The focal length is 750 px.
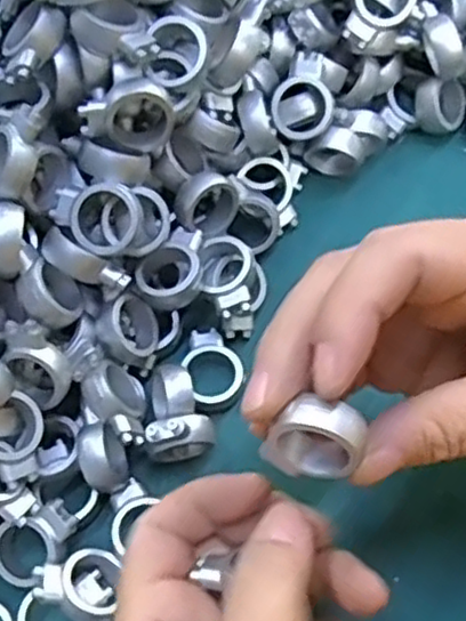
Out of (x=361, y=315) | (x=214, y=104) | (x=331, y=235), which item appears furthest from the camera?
(x=331, y=235)

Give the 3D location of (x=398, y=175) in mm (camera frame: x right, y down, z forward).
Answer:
(75, -61, 354)

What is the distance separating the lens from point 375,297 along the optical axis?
0.624ft

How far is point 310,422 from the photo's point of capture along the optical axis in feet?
0.64

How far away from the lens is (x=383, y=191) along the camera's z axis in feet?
1.16

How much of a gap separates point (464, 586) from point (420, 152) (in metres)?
0.19

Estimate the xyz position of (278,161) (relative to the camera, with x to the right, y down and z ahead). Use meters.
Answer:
(0.019, -0.064, 0.333)

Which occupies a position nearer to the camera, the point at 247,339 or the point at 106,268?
the point at 106,268

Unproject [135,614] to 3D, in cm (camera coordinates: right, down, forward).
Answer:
(-2.8, 8.7, 20.7)

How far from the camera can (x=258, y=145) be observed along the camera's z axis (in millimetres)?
322

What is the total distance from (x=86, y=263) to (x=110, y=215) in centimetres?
2.3

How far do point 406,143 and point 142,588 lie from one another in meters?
0.24

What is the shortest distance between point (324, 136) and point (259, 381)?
16.7cm

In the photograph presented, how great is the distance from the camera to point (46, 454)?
28.3 cm

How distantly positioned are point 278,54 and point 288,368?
0.18 m

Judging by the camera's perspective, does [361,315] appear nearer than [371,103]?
Yes

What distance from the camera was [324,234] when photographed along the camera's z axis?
1.129ft

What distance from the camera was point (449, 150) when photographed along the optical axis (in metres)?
0.36

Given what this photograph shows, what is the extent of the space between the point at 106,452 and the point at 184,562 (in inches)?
2.27

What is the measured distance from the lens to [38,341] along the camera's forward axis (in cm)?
26.1

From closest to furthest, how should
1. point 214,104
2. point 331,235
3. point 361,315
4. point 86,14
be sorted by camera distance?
point 361,315, point 86,14, point 214,104, point 331,235

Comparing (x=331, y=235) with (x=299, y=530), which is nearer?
(x=299, y=530)

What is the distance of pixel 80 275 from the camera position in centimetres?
27.2
